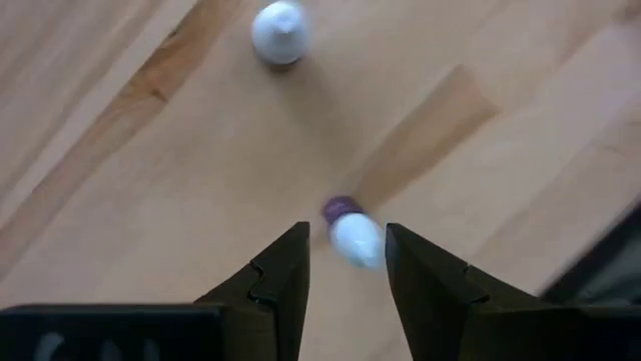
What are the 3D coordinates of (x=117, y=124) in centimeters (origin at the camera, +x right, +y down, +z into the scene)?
(-8.3, -2.4, 13.1)

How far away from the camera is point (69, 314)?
35 millimetres

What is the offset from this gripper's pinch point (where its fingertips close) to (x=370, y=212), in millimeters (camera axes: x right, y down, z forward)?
(13, -5, 49)

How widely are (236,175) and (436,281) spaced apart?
0.101 metres

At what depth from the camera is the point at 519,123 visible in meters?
0.159

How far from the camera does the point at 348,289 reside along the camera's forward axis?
168 mm

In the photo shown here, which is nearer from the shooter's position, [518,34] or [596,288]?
[518,34]

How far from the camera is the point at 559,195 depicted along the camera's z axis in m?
0.174

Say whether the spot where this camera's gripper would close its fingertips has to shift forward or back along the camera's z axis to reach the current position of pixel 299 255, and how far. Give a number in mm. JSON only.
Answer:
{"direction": "back", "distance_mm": 22}

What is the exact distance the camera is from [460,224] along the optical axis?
0.553ft

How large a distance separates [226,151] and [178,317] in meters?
0.113

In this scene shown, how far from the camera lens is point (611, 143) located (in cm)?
17.0

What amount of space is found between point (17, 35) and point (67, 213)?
0.069 meters

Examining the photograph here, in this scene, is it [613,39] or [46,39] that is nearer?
[46,39]

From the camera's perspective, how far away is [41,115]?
0.411 ft

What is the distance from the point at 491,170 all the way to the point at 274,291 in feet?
0.458

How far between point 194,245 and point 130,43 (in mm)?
87

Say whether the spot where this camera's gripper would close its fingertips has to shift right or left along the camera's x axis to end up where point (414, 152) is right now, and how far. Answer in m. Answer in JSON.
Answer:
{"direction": "right", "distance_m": 0.033}

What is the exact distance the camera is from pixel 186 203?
14.4cm

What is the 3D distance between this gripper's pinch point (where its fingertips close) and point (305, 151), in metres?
0.052

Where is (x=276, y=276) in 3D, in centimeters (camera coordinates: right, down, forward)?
(-1.0, 2.0, 7.0)

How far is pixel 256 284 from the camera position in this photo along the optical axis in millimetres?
66

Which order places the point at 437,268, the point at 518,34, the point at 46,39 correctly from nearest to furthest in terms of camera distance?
the point at 437,268
the point at 46,39
the point at 518,34

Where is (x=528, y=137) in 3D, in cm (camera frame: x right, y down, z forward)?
(10.3, -2.3, 16.2)

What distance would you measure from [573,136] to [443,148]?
0.237 ft

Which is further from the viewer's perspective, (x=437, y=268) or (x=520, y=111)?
(x=520, y=111)

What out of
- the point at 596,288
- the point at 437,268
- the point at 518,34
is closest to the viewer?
the point at 437,268
